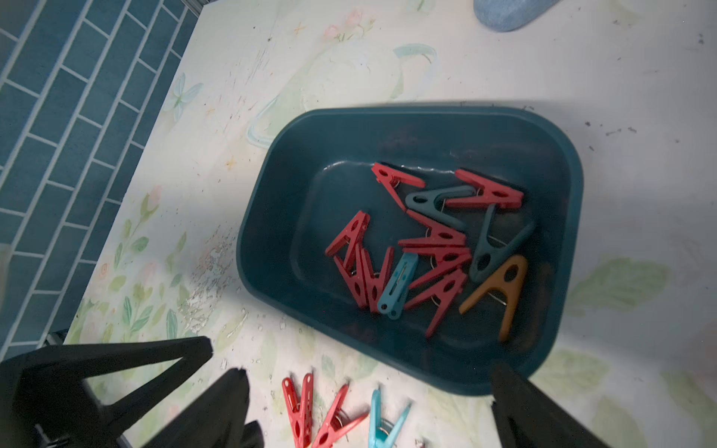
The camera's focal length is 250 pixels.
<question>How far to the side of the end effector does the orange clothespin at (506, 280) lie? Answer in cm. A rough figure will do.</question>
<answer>Lining my fingers up with the orange clothespin at (506, 280) takes a sideways move of 11 cm to the right.</answer>
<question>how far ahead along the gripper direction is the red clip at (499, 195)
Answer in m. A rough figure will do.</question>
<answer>To be level with the red clip at (499, 195), the gripper must still advance 0.14 m.</answer>
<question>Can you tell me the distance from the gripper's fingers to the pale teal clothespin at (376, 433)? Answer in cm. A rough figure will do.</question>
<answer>The distance from the fingertips to the pale teal clothespin at (376, 433) is 15 cm.</answer>
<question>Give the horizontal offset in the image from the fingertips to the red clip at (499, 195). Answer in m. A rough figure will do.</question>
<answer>Measured sideways from the fingers, the position of the red clip at (499, 195) is 0.11 m to the right.</answer>
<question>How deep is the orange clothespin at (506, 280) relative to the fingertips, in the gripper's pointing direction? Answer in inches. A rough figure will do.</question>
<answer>Along the tool axis, the orange clothespin at (506, 280) sits beyond the tool tip by 4 in.</answer>
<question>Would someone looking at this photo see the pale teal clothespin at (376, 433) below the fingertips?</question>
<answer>Yes.</answer>
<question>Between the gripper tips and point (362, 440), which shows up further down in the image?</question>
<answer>In the image, point (362, 440) appears further down.</answer>
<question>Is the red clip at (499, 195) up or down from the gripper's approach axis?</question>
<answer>To aim directly at the red clip at (499, 195), the end effector must shift, in its own frame, up.</answer>
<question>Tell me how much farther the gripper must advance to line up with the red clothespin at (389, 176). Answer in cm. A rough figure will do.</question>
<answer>Looking down the gripper's axis, the fingertips are behind the red clothespin at (389, 176) by 18 cm.</answer>
